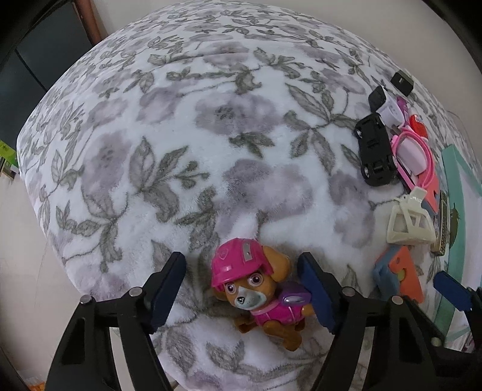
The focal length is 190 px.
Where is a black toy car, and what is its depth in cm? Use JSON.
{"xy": [379, 163], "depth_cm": 12.5}
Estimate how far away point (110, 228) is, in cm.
12.6
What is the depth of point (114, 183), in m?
0.136
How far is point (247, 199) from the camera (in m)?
0.134
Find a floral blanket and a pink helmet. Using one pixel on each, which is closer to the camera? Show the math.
Floral blanket: pixel (205, 125), depth ≈ 15.0 cm
Pink helmet: pixel (238, 257), depth ≈ 9.4 cm
Depths: 9.4 < 15.0
Closer to the camera: pink helmet
